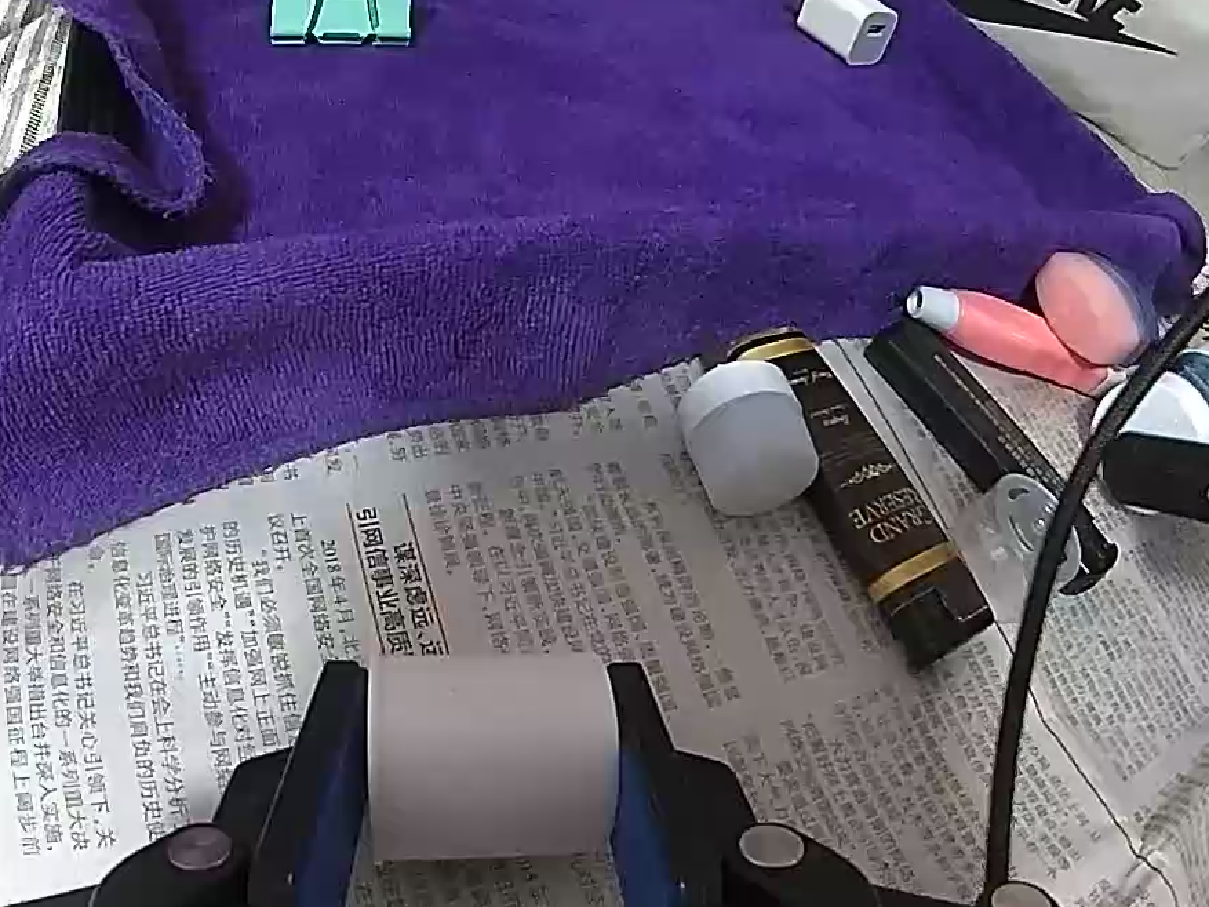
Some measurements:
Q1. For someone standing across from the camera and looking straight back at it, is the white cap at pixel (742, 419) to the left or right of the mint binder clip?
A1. left

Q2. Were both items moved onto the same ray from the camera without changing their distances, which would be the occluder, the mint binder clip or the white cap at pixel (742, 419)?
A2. the white cap

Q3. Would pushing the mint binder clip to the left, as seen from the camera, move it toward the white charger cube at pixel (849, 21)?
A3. no

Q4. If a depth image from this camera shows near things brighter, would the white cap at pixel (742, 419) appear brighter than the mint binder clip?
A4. yes

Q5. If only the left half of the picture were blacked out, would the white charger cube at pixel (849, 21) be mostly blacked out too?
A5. no

